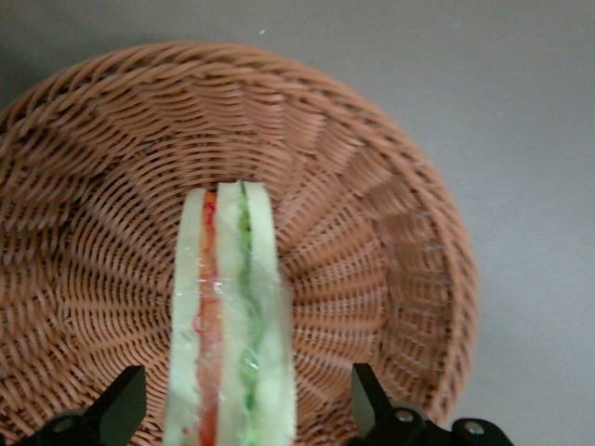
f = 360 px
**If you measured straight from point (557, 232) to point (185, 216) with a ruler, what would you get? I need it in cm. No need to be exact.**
25

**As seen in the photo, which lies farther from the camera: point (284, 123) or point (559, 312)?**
point (559, 312)

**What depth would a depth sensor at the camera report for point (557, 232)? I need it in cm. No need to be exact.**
25

